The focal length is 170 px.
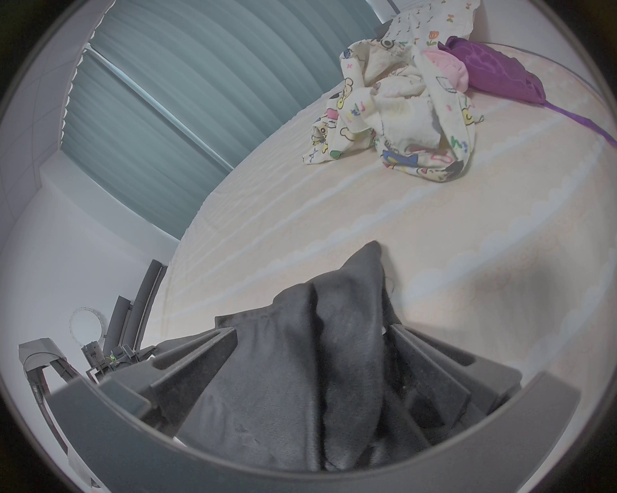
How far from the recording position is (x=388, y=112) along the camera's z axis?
0.124 metres

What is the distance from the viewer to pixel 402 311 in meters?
0.099

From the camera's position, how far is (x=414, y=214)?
0.128 metres

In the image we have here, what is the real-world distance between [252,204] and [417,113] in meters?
0.362

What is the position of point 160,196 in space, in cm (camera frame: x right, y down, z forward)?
(-180.5, -61.2, 157.8)

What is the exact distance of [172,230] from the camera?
2008 millimetres

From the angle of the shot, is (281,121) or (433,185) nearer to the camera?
(433,185)

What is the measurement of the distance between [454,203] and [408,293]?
0.086 metres

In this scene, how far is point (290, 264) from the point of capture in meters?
0.191

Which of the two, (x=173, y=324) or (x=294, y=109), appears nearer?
(x=173, y=324)

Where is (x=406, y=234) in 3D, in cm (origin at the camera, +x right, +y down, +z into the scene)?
(8.1, -1.0, 12.4)

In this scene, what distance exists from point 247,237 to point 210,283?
0.442ft

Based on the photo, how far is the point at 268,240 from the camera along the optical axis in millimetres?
249

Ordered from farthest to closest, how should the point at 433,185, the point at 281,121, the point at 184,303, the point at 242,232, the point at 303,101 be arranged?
the point at 281,121
the point at 303,101
the point at 184,303
the point at 242,232
the point at 433,185

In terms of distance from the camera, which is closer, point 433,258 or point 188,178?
point 433,258

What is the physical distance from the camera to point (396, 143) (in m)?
0.132

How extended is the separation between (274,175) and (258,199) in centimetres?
8.2

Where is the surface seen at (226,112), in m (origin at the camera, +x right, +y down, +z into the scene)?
(-0.676, -1.109, 1.059)

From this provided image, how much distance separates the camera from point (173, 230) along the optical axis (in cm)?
201.8

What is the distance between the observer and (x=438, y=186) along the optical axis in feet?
0.405

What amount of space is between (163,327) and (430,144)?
2.487 ft

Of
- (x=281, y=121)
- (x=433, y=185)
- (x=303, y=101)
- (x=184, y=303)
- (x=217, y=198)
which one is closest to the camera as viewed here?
(x=433, y=185)

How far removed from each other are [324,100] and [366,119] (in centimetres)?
80.0
